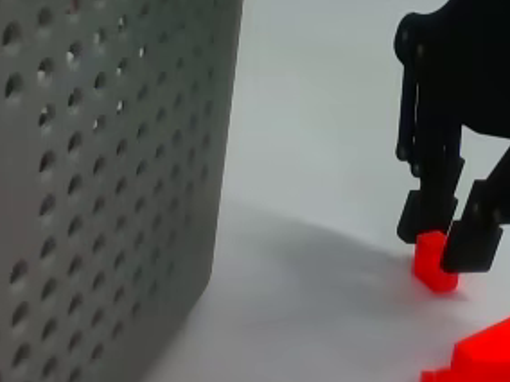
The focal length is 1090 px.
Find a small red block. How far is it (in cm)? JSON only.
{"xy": [433, 259], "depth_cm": 37.9}
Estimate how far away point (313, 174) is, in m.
0.448
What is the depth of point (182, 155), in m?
0.291
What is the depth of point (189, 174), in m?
0.299
